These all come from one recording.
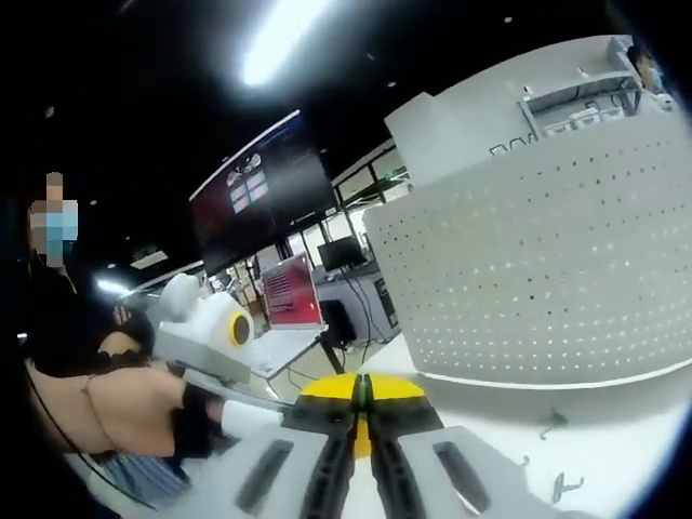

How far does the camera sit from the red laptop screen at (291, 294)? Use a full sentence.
The camera sees the red laptop screen at (291, 294) at a depth of 76.2 centimetres.
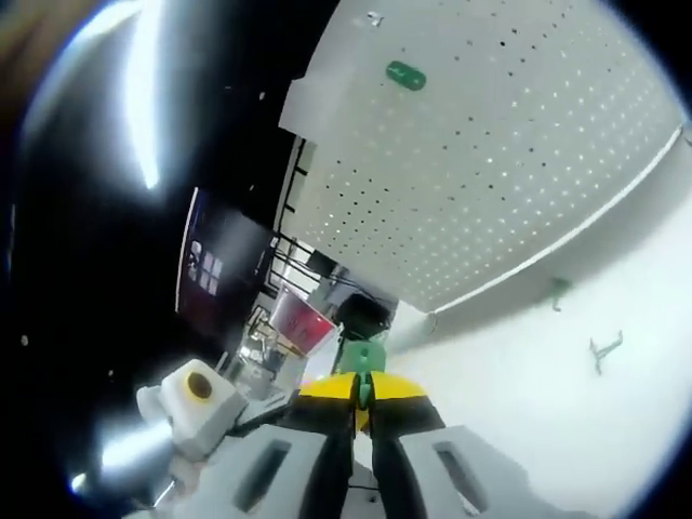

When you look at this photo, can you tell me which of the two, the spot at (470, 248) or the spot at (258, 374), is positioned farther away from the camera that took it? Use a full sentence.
As for the spot at (470, 248) and the spot at (258, 374), the farther away is the spot at (258, 374).
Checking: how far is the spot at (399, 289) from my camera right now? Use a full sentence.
From the look of it, the spot at (399, 289) is 47.9 centimetres from the camera.
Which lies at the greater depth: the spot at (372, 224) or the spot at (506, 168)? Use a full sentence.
Checking the spot at (372, 224) against the spot at (506, 168), the farther from the camera turns out to be the spot at (372, 224).
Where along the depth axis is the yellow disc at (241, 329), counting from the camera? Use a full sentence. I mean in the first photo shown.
Along the camera's viewing axis, the yellow disc at (241, 329) is 15.1 centimetres out.
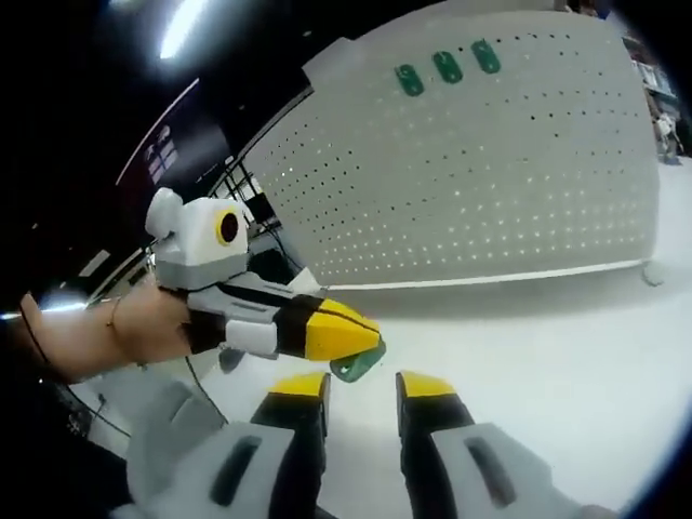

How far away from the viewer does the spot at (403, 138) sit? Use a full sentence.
In this image, the depth of the spot at (403, 138) is roughly 26.4 centimetres.
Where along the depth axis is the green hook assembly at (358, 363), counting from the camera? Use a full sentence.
In this image, the depth of the green hook assembly at (358, 363) is roughly 14.2 centimetres.
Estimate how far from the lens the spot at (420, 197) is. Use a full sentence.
The z-distance from the camera to the spot at (420, 197) is 30.6 centimetres.
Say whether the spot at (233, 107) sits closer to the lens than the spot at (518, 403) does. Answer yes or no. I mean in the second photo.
No.
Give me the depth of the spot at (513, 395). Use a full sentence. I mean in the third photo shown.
The range from the camera to the spot at (513, 395) is 16.7 centimetres.
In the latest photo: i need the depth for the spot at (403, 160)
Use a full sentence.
In camera coordinates, the spot at (403, 160) has a depth of 28.3 centimetres.
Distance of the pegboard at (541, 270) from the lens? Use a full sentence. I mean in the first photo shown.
The picture puts the pegboard at (541, 270) at a depth of 22.9 centimetres.
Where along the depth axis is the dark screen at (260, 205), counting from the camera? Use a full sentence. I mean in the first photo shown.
The scene depth at the dark screen at (260, 205) is 64.6 centimetres.
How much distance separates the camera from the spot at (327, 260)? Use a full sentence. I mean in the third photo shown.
Relative to the camera, the spot at (327, 260) sits at a depth of 48.6 centimetres.
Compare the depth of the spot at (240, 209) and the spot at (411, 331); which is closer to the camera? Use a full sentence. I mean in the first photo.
In the depth comparison of the spot at (240, 209) and the spot at (411, 331), the closer one is the spot at (411, 331).
